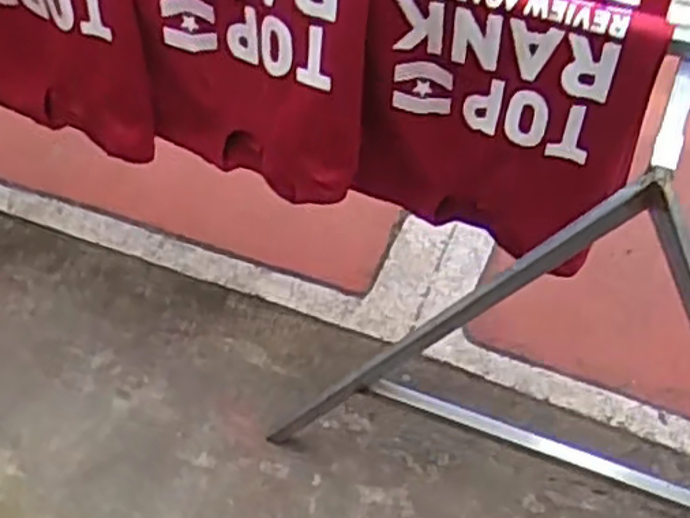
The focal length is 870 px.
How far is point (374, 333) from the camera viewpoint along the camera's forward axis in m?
1.410

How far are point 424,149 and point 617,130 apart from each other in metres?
0.209

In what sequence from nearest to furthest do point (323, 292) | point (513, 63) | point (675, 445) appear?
point (513, 63), point (675, 445), point (323, 292)

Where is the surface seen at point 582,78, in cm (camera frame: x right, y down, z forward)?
(23.8, -18.1, 86.5)

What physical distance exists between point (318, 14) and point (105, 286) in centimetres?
72.2

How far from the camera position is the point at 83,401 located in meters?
1.330

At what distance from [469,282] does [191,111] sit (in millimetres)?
619

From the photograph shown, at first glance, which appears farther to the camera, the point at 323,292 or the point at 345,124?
the point at 323,292

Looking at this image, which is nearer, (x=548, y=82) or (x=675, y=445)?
(x=548, y=82)

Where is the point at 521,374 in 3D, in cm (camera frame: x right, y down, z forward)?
(27.8, 18.1, 136.8)

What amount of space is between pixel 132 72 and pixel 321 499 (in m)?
0.636

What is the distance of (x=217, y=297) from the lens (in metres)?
1.411

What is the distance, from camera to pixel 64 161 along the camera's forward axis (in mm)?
1435

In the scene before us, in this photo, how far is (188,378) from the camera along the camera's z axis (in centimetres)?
134.2

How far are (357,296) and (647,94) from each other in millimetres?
648

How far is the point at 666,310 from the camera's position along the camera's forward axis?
1.412 meters

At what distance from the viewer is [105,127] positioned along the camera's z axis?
110.9 cm

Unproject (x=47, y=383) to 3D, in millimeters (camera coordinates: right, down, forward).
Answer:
(-452, 189, 1340)

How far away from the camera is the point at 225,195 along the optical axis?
4.566 feet

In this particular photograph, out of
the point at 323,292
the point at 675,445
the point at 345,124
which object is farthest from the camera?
the point at 323,292

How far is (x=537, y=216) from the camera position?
101.4cm

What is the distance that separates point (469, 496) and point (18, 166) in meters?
0.911
